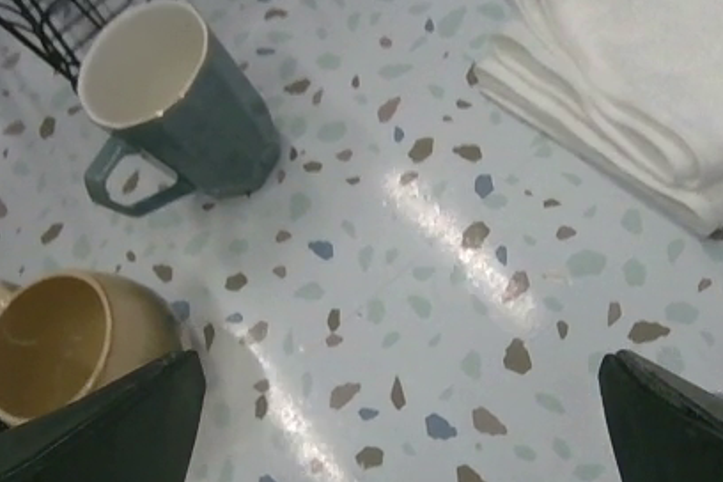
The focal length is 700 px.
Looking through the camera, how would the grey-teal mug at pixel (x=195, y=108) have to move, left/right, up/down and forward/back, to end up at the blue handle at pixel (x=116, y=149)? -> Left by 47 millimeters, then down by 20 millimeters, then forward by 10 millimeters.
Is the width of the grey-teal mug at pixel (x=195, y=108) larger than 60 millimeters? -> Yep.
